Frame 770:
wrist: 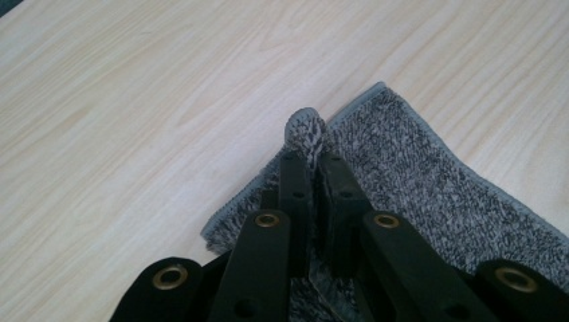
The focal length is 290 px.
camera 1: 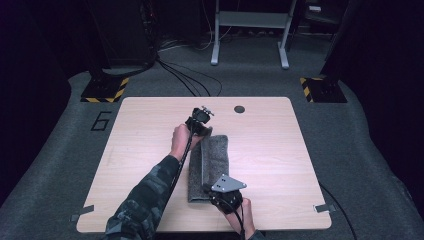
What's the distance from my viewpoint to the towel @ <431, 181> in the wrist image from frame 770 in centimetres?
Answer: About 16.1 centimetres.
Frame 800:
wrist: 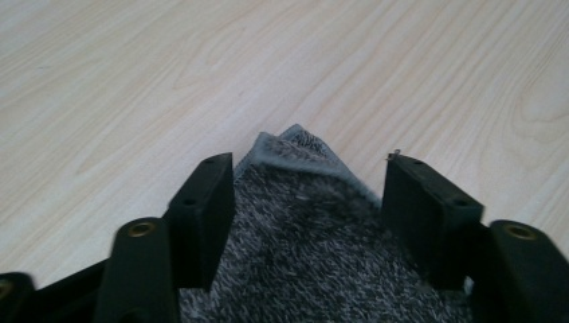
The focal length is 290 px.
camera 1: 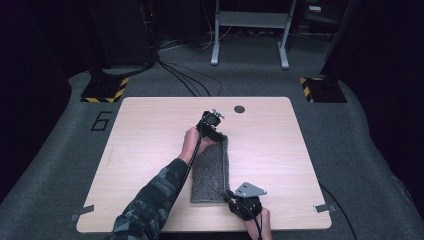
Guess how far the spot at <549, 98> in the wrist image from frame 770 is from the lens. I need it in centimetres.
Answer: The spot at <549, 98> in the wrist image from frame 770 sits about 17.2 centimetres away.
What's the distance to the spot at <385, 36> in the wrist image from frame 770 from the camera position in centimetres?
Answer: Roughly 19.3 centimetres.
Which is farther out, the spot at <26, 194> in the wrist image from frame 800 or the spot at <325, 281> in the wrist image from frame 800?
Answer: It would be the spot at <26, 194> in the wrist image from frame 800.
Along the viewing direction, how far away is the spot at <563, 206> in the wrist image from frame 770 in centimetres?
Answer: 15.6 centimetres, roughly.
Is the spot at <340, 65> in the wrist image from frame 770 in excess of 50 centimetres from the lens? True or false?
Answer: false
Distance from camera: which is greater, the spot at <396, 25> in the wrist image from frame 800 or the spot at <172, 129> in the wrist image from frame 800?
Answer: The spot at <396, 25> in the wrist image from frame 800 is further.
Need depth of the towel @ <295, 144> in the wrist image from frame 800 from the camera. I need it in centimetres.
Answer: I'd estimate 16.7 centimetres.
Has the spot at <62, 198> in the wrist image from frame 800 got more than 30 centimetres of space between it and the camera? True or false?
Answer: false
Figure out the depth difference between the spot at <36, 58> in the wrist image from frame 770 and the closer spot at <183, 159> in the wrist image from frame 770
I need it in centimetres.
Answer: About 2.9 centimetres further away.
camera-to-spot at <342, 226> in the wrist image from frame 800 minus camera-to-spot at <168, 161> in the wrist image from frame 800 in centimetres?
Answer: I'd say -2.4 centimetres.
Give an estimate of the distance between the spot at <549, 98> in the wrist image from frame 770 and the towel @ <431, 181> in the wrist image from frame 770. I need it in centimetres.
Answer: About 9.1 centimetres apart.
